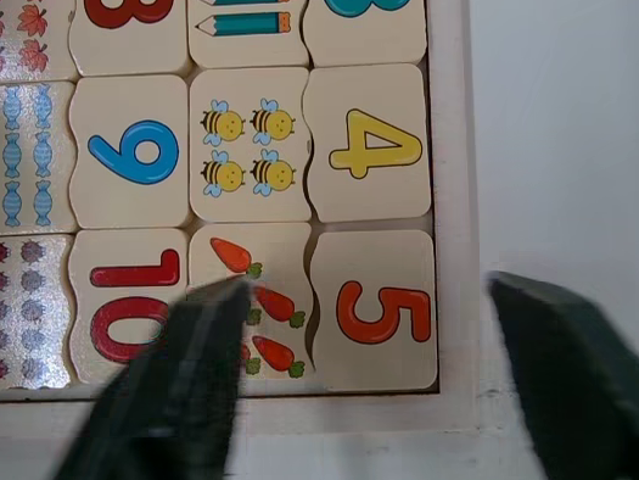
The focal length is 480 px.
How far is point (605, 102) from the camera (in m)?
0.11
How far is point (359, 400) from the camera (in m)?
0.11
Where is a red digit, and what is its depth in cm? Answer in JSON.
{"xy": [363, 331], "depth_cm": 11.1}
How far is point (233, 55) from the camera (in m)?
0.11
